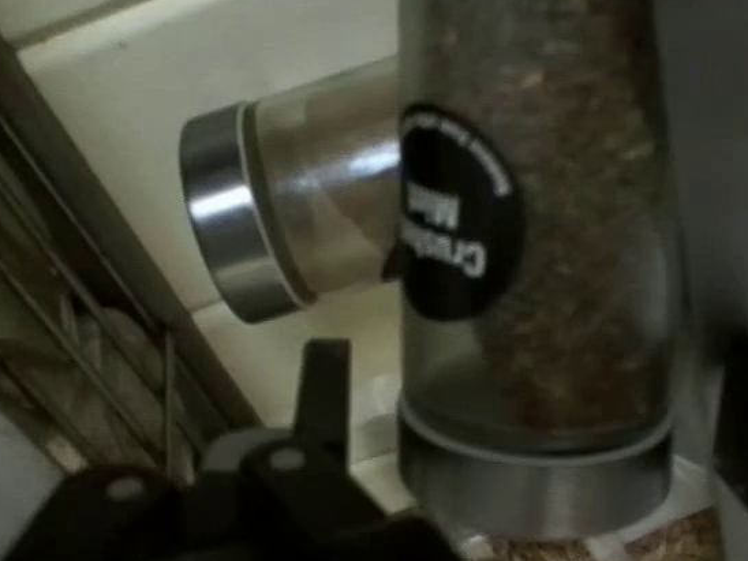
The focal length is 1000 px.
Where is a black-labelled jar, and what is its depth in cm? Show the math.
Pixel: (537, 313)
Endpoints: (401, 215), (664, 215)
Span in the image = 664 − 401 = 263 px
Real span ≈ 3.7 cm
Distance = focal length × real span ÷ span in the image = 1000 × 3.7 ÷ 263 = 14.1 cm
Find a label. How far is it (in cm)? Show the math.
Pixel: (457, 187)
Endpoints: (459, 320), (463, 121)
Span in the image = √((463 − 459)² + (320 − 121)²) = 199 px
Real span ≈ 2.8 cm
Distance = focal length × real span ÷ span in the image = 1000 × 2.8 ÷ 199 = 14.1 cm
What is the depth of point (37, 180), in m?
0.207
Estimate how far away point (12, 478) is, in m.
0.152
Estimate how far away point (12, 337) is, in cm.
16.8
